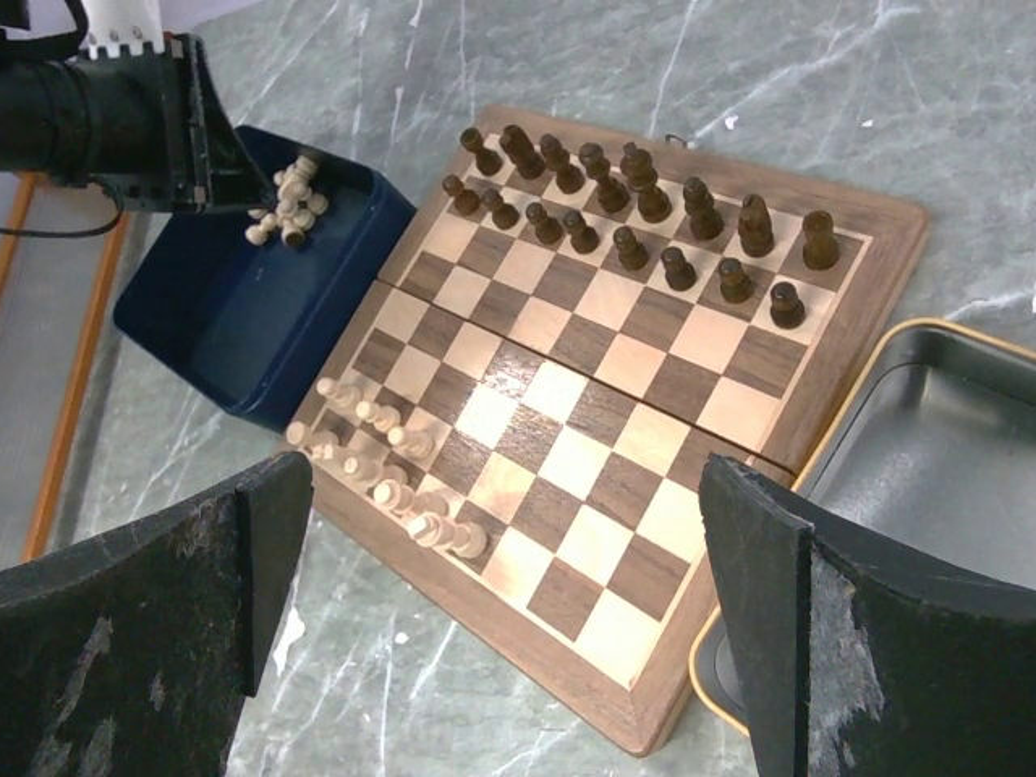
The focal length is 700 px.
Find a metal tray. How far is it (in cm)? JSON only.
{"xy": [1015, 465], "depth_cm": 29.9}
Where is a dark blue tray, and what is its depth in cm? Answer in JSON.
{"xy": [233, 308], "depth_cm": 55.3}
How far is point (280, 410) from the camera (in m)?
0.451
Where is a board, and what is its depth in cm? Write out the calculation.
Position in the image: (581, 376)
Opposite edges: (458, 619), (705, 153)
Apparent size = sqrt((705 - 458)^2 + (619 - 153)^2) = 527 px
True size ≈ 28.7 cm
Distance from the camera = focal length * true size / apparent size = 700 * 28.7 / 527 = 38.1 cm
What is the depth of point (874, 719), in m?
0.075
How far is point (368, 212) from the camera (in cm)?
44.6
